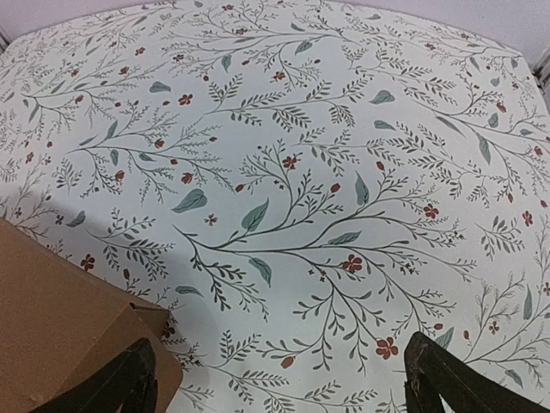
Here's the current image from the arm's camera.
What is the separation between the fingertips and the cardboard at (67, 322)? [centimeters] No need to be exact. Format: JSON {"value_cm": 13}
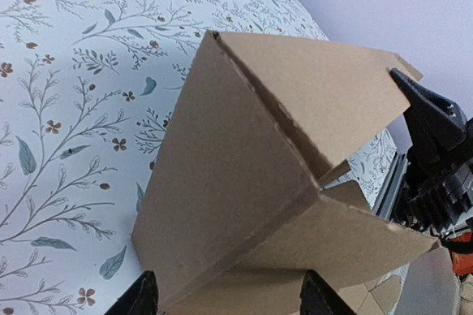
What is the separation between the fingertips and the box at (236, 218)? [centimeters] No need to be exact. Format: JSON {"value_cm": 3}
